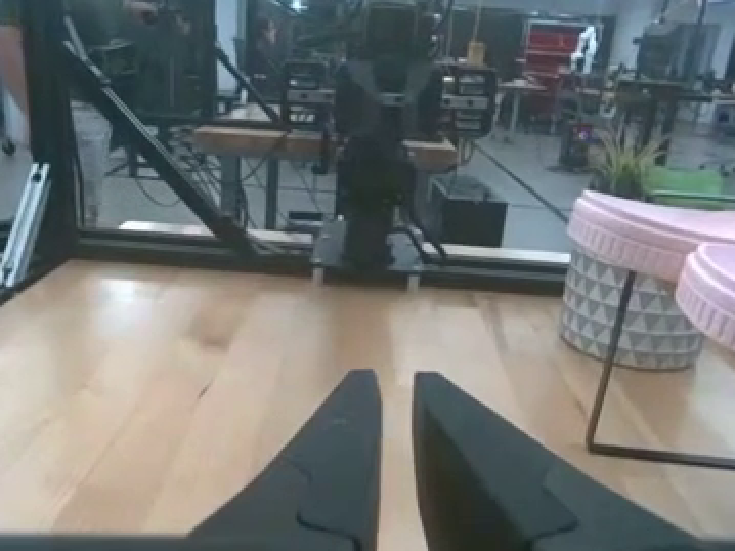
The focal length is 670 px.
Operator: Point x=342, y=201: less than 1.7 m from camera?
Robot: Yes
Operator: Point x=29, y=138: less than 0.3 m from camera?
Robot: No
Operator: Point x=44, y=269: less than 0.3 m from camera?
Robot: No
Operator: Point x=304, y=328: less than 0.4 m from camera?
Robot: No
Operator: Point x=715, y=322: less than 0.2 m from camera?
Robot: No
